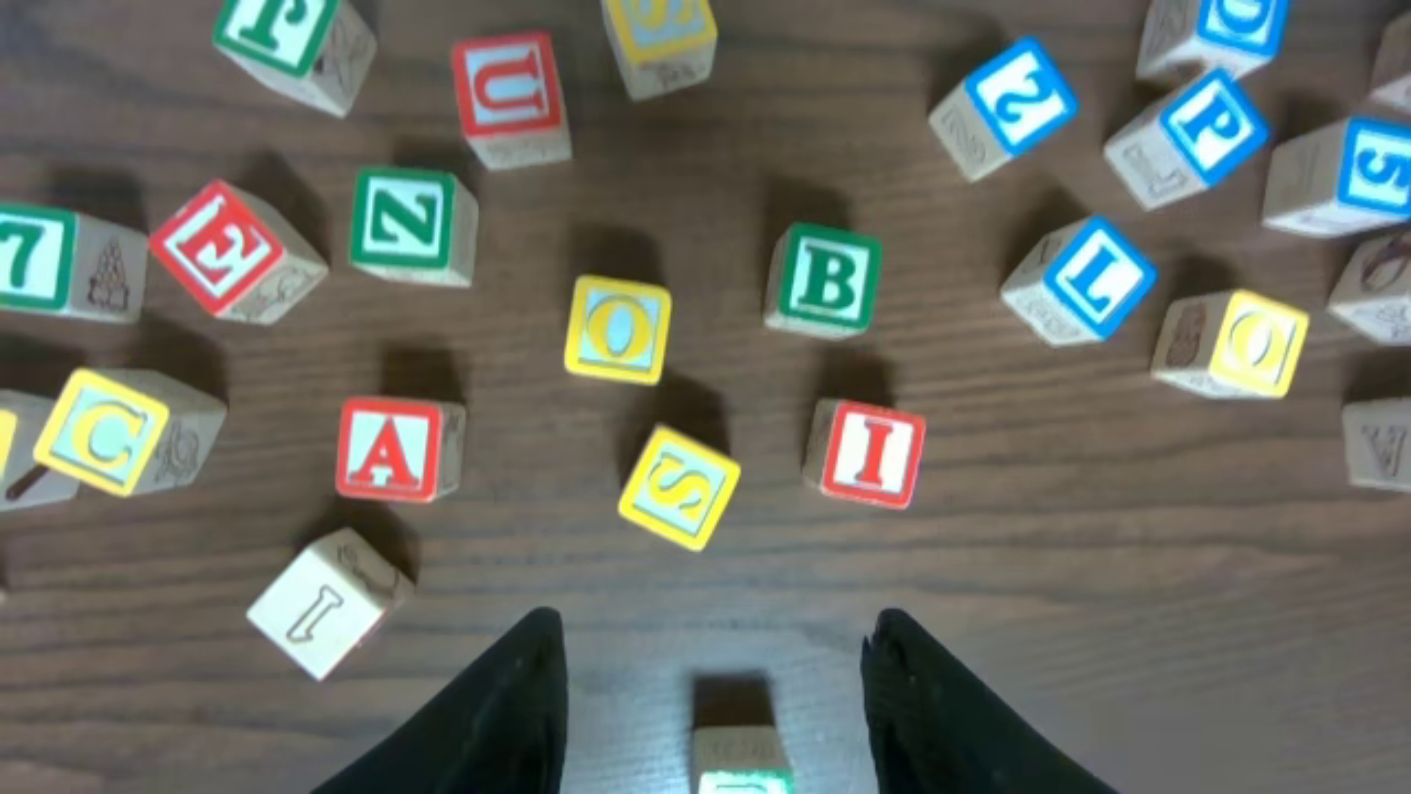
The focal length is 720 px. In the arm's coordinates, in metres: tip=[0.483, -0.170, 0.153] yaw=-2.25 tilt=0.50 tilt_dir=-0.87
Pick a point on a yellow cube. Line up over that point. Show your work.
Yellow cube: at (677, 492)
Going straight down, the gripper lands at: (664, 520)
Offset right in the picture: about 0.004 m
Offset up in the picture: about 0.010 m
Picture right, in the arm's axes = (cos(yaw), sin(yaw)) = (cos(-2.25), sin(-2.25)) = (-0.628, -0.778)
Picture up, in the arm's axes = (-sin(yaw), cos(yaw)) = (0.778, -0.628)
Move = offset right * picture right + offset up * picture up = 0.004 * (-0.628, -0.778) + 0.010 * (0.778, -0.628) = (0.005, -0.009) m
Goal = tip + move = (0.483, -0.170) + (0.005, -0.009) = (0.488, -0.179) m
Distance to move = sqrt(0.005^2 + (-0.009)^2) = 0.010 m
Lined up before the move (within 0.02 m)? 0.010 < 0.02, so yes
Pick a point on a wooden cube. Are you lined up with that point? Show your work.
Wooden cube: at (340, 587)
Going straight down, the gripper lands at: (664, 520)
Offset right in the picture: about -0.096 m
Offset up in the picture: about -0.020 m
Picture right, in the arm's axes = (cos(yaw), sin(yaw)) = (cos(-2.25), sin(-2.25)) = (-0.628, -0.778)
Picture up, in the arm's axes = (-sin(yaw), cos(yaw)) = (0.778, -0.628)
Move = offset right * picture right + offset up * picture up = -0.096 * (-0.628, -0.778) + (-0.020) * (0.778, -0.628) = (0.045, 0.087) m
Goal = tip + move = (0.483, -0.170) + (0.045, 0.087) = (0.528, -0.083) m
Distance to move = sqrt(0.045^2 + 0.087^2) = 0.098 m
Lined up (within 0.02 m)? 0.098 >= 0.02, so no
